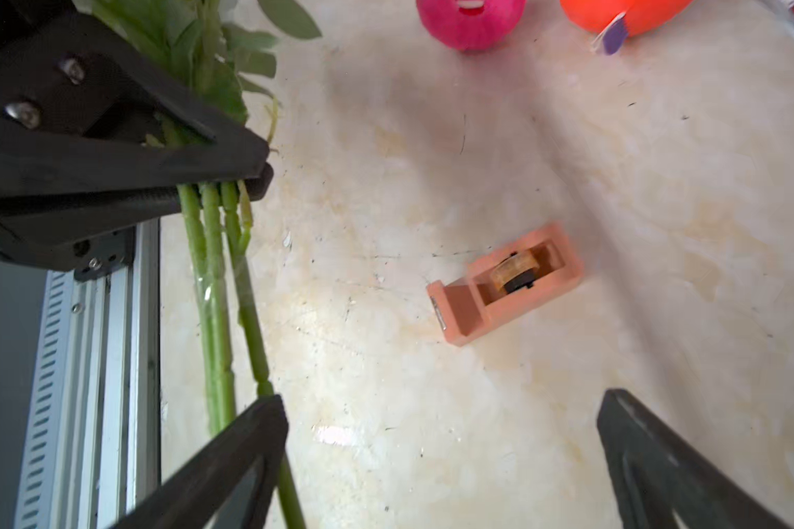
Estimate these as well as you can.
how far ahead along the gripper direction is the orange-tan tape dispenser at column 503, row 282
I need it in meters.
Measured along the approach axis, the fingertips are short of the orange-tan tape dispenser at column 503, row 282 by 0.157 m.

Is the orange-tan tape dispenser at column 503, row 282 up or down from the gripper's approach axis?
For pointing at the orange-tan tape dispenser at column 503, row 282, the required vertical shift in the gripper frame is down.

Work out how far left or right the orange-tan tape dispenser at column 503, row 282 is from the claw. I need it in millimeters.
To be in line with the orange-tan tape dispenser at column 503, row 282, the fingertips should slide 48 mm right.

